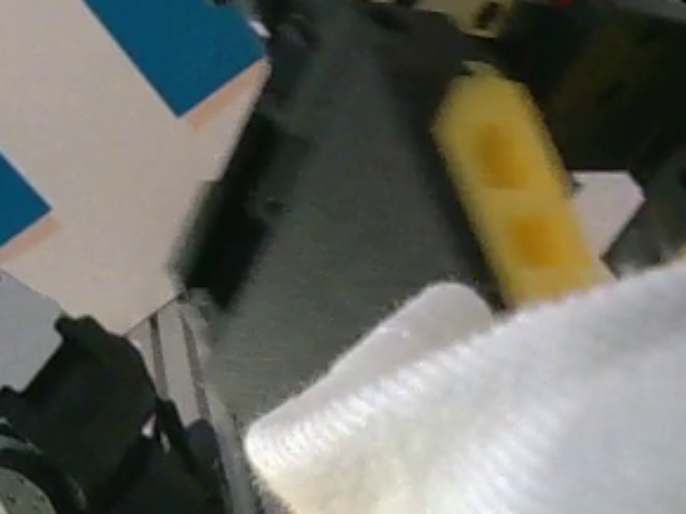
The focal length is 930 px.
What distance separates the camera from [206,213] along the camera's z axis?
14.3 cm

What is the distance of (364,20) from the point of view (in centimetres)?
11.6

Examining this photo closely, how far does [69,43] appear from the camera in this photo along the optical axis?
0.71 meters

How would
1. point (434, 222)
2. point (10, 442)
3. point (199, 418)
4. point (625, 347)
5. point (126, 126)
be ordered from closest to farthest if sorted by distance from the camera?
point (625, 347) < point (434, 222) < point (10, 442) < point (199, 418) < point (126, 126)

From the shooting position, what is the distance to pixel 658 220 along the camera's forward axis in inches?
8.11

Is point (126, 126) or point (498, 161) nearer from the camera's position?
point (498, 161)

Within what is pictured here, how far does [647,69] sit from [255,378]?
0.338 feet

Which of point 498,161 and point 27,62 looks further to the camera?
point 27,62

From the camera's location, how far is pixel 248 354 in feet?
0.42

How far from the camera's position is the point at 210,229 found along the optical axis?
0.14 meters

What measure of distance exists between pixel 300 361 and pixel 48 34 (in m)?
0.65

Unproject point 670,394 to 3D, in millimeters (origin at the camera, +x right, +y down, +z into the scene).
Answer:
(20, 8, 56)

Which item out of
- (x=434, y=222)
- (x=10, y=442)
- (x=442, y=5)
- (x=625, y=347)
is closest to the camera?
(x=625, y=347)

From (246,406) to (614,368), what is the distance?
79 millimetres

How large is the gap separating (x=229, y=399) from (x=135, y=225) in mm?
671

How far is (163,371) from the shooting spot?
726mm

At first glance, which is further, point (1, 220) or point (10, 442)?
point (1, 220)

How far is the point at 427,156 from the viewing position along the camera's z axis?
104 millimetres

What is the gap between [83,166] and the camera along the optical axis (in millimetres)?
754

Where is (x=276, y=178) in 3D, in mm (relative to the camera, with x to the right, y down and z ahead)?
(-9, -11, 130)

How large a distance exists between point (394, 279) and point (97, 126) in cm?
67.5

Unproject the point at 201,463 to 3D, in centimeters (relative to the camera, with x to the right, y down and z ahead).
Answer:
(-8.0, 11.7, 55.0)
